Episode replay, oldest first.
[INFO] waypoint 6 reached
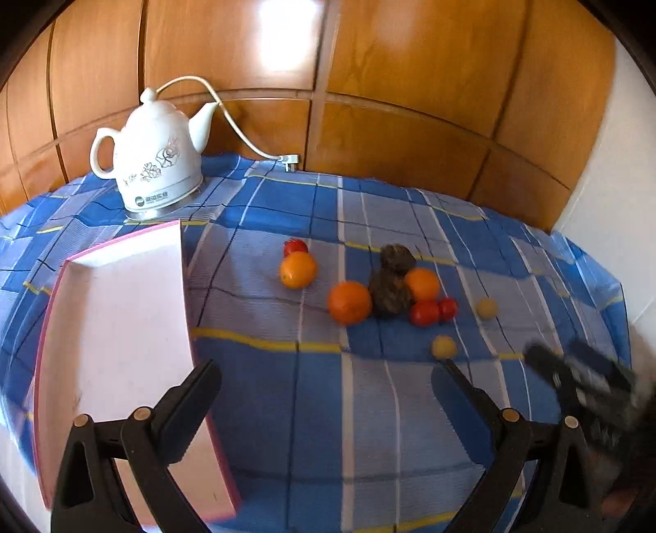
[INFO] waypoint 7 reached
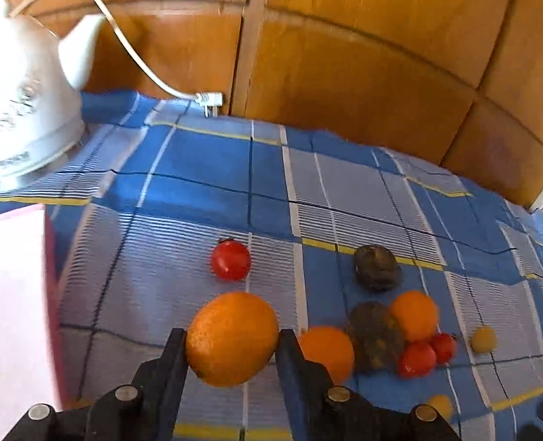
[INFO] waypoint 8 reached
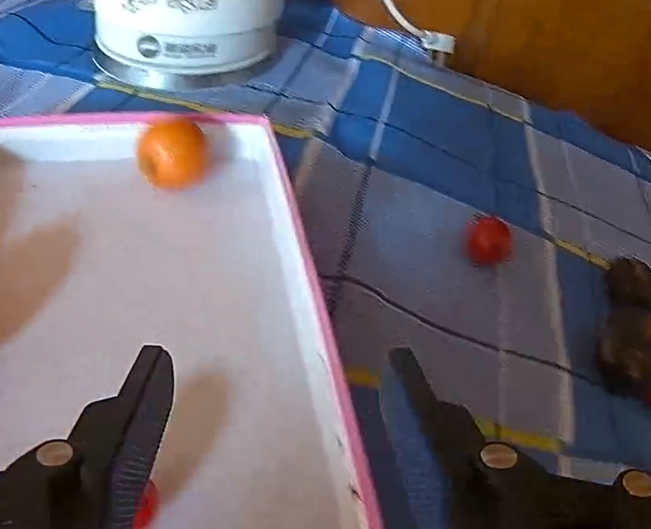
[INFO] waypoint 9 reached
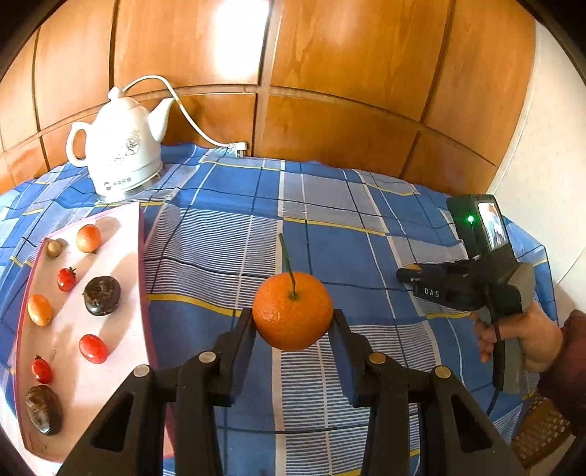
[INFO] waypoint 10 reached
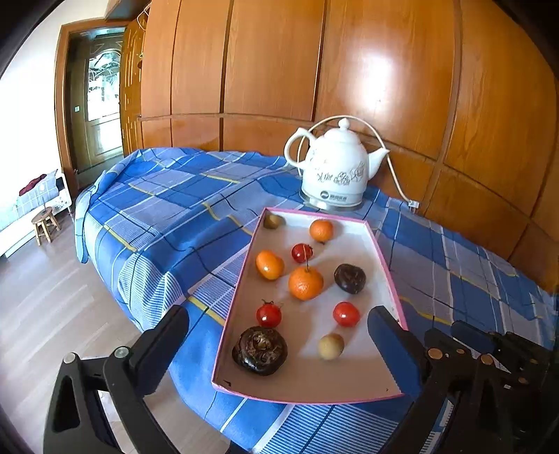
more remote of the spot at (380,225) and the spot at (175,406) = the spot at (175,406)
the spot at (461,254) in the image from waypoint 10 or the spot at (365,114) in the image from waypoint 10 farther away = the spot at (365,114) in the image from waypoint 10
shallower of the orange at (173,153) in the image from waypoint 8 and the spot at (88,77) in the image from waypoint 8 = the orange at (173,153) in the image from waypoint 8
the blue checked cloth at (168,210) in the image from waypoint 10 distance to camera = 41.0 cm
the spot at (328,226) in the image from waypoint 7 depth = 27.4 cm
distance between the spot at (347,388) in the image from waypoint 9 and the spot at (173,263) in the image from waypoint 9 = 22.3 cm
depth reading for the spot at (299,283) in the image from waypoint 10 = 24.0 cm
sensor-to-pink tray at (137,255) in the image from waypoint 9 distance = 19.3 cm
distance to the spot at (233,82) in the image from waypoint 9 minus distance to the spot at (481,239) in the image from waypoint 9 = 21.6 cm
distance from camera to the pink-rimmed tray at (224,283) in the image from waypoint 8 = 23.0 cm
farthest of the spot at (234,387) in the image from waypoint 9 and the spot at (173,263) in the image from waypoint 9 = the spot at (173,263) in the image from waypoint 9
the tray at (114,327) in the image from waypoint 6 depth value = 18.5 cm
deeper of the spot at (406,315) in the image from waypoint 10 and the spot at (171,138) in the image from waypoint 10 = the spot at (171,138) in the image from waypoint 10
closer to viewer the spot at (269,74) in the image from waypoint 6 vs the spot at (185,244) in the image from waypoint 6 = the spot at (185,244) in the image from waypoint 6
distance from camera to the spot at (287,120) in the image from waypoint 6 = 40.3 cm
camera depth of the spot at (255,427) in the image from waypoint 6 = 15.8 cm
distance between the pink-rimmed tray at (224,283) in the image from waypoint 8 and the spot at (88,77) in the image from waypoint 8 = 21.7 cm
